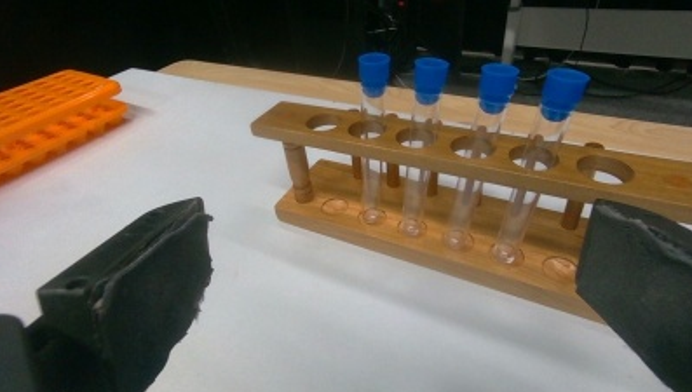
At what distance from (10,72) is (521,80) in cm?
187.5

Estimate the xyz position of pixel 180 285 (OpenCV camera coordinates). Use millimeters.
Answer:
(-33, 18, 75)

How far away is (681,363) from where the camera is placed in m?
0.064

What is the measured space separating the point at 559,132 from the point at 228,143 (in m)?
0.315

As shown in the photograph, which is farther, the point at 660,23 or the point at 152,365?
the point at 660,23

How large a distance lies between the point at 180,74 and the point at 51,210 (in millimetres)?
365

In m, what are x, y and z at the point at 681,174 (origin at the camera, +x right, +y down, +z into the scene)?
(0.145, -0.009, 0.160)

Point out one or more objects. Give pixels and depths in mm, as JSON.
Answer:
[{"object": "wooden tube rack", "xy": [473, 168], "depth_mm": 183}]

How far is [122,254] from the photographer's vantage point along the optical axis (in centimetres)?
6.4

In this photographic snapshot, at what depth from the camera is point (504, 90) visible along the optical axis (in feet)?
0.554

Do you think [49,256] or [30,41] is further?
[30,41]

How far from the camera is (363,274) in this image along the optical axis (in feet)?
0.806

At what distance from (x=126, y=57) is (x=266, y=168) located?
1153mm

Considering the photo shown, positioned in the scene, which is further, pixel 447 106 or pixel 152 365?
pixel 447 106

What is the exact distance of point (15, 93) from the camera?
449 mm

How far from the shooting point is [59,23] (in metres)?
1.010

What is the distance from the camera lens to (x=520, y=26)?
148.9 centimetres

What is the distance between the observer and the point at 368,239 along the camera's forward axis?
25.5cm
